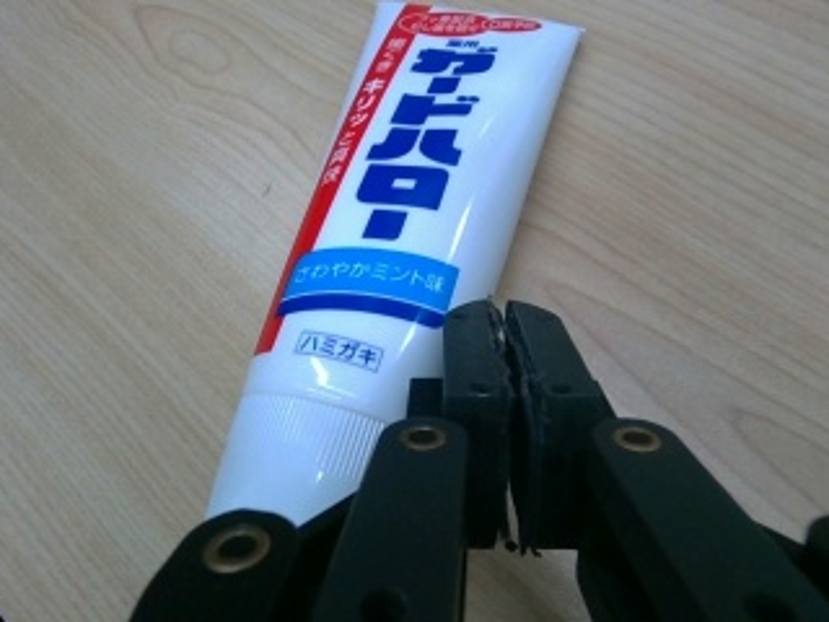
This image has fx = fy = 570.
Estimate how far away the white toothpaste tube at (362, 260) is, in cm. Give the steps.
Real span ≈ 3.7 cm
Edge pixels: (298, 238), (468, 299)
Apparent span = √((468 - 298)² + (299 - 238)²) = 181 px
Depth = focal length · real span / apparent span = 570 · 3.7 / 181 = 11.7 cm
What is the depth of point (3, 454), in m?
0.133
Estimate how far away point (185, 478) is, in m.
0.128
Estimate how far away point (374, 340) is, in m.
0.103
